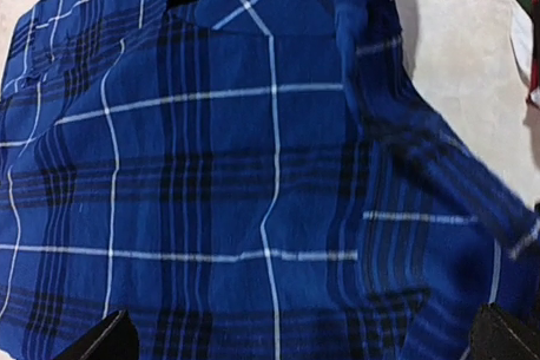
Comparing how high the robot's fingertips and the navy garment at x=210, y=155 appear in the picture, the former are lower.
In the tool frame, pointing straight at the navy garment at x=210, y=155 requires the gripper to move down.
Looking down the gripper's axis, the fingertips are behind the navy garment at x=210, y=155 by 16.1cm.
